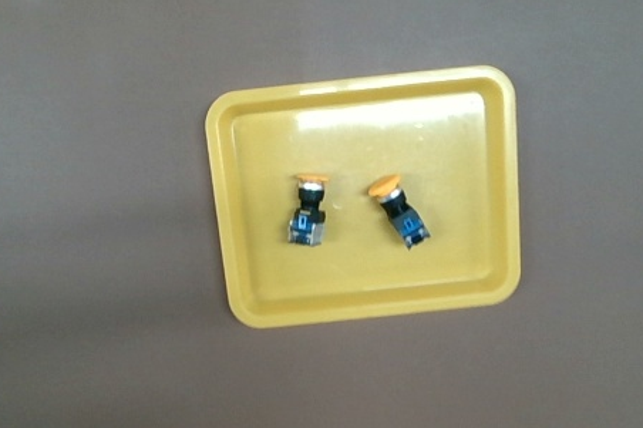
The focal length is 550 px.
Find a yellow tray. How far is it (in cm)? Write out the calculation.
Pixel: (438, 127)
Opposite edges: (217, 212), (517, 182)
Size in pixels = √((517 − 217)² + (212 − 182)²) = 301 px
True size ≈ 33.4 cm
Distance = focal length × true size ÷ size in pixels = 550 × 33.4 ÷ 301 = 61.0 cm
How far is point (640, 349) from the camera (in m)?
0.664
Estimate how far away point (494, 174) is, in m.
0.621
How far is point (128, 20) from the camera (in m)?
0.596
